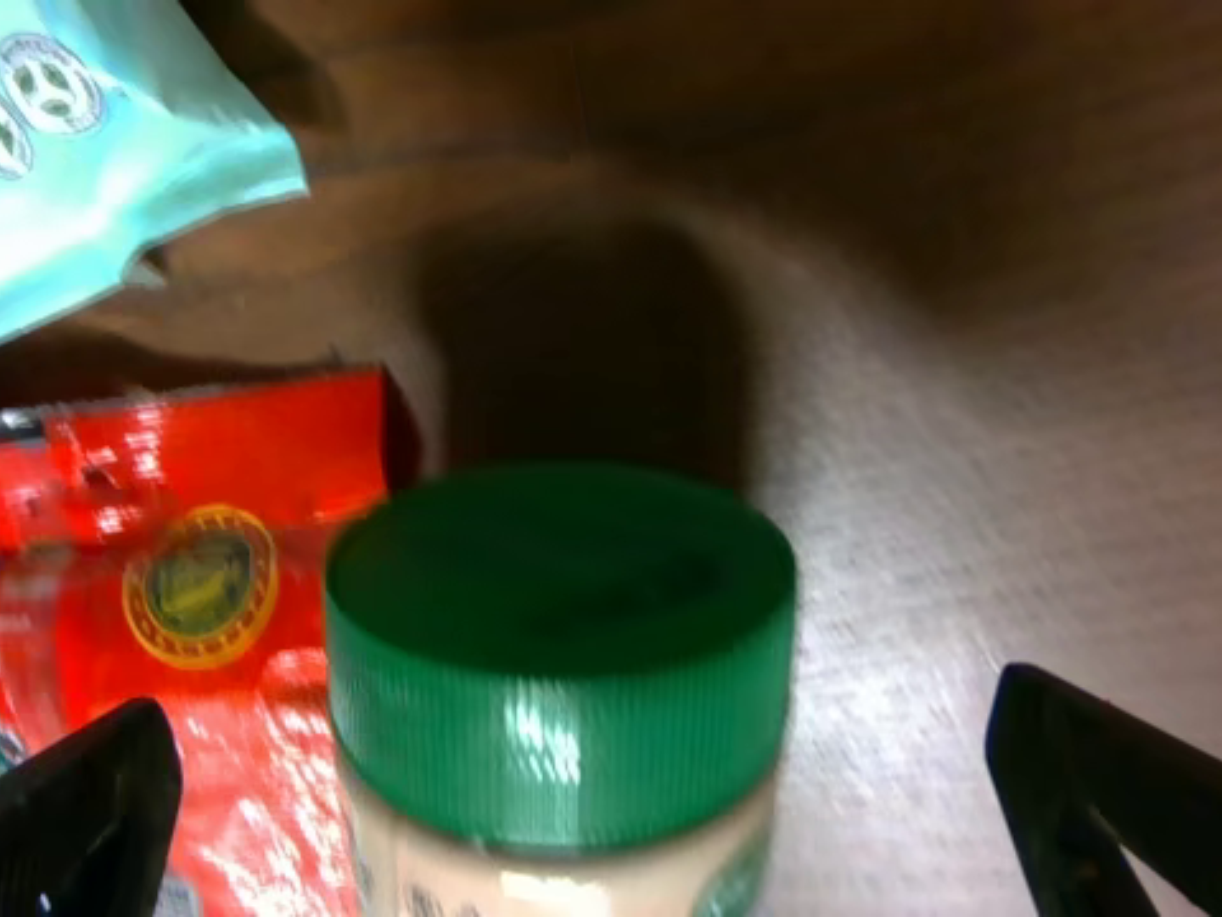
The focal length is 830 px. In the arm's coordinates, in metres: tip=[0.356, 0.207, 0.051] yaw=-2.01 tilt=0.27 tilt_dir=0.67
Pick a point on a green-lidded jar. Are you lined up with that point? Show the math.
Green-lidded jar: at (558, 635)
Going straight down, the gripper lands at: (561, 758)
Error right in the picture ~ -0.001 m
Error up in the picture ~ 0.014 m
Picture right, in the arm's axes = (cos(yaw), sin(yaw)) = (cos(-2.01), sin(-2.01)) = (-0.425, -0.905)
Picture up, in the arm's axes = (-sin(yaw), cos(yaw)) = (0.905, -0.425)
Move = error right * picture right + error up * picture up = -0.001 * (-0.425, -0.905) + 0.014 * (0.905, -0.425) = (0.013, -0.005) m
Target = tip + move = (0.356, 0.207) + (0.013, -0.005) = (0.369, 0.202) m
Distance to move = sqrt(0.013**2 + (-0.005)**2) = 0.014 m
Lined up (within 0.02 m)? 0.014 < 0.02, so yes
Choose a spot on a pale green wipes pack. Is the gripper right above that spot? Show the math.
Pale green wipes pack: at (36, 128)
Going straight down, the gripper lands at: (561, 758)
Error right in the picture ~ -0.084 m
Error up in the picture ~ 0.071 m
Picture right, in the arm's axes = (cos(yaw), sin(yaw)) = (cos(-2.01), sin(-2.01)) = (-0.425, -0.905)
Picture up, in the arm's axes = (-sin(yaw), cos(yaw)) = (0.905, -0.425)
Move = error right * picture right + error up * picture up = -0.084 * (-0.425, -0.905) + 0.071 * (0.905, -0.425) = (0.100, 0.046) m
Target = tip + move = (0.356, 0.207) + (0.100, 0.046) = (0.456, 0.253) m
Distance to move = sqrt(0.100**2 + 0.046**2) = 0.110 m
Lined up (within 0.02 m)? 0.110 >= 0.02, so no
